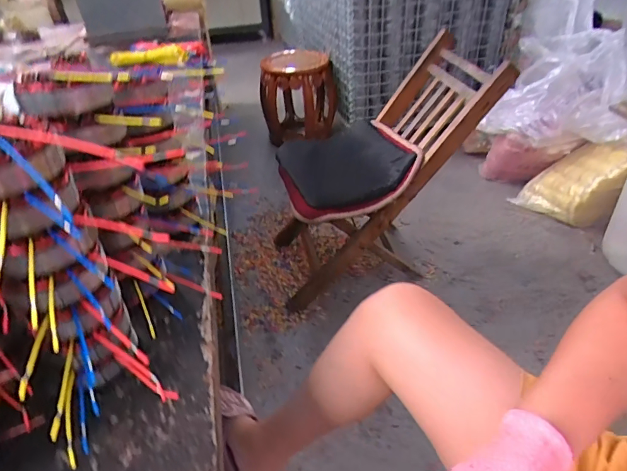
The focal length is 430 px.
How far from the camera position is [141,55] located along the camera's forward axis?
1350mm

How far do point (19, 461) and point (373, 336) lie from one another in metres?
0.38

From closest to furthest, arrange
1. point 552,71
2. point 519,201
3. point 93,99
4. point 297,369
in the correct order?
1. point 93,99
2. point 297,369
3. point 552,71
4. point 519,201

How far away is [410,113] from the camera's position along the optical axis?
3.678ft

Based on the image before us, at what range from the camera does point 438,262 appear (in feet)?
4.39

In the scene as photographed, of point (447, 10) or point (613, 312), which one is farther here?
point (447, 10)

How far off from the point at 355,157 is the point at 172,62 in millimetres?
677

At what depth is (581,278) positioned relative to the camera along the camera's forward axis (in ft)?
4.10

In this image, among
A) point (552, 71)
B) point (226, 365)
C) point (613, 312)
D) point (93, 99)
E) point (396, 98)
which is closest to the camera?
point (613, 312)

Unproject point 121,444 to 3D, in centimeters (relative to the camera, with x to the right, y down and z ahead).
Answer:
(-18.1, 19.6, 40.1)

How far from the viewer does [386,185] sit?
1.03 metres

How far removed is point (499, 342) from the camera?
1.12 metres

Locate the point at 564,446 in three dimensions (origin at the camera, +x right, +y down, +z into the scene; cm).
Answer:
(16.9, 14.2, 28.6)

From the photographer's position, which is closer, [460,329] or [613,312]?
[613,312]

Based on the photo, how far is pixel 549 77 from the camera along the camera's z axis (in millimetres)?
1341

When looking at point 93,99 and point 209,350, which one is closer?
point 93,99

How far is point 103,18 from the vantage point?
4.723 ft

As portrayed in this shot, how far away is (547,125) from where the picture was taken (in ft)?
4.32

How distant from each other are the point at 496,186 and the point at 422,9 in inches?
26.47

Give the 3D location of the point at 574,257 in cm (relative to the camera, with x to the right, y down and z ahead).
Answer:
(79.2, 6.8, 129.0)

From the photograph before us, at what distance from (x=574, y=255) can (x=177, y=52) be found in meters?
1.37

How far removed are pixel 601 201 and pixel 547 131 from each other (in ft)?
0.89

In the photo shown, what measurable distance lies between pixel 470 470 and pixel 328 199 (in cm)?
84.4
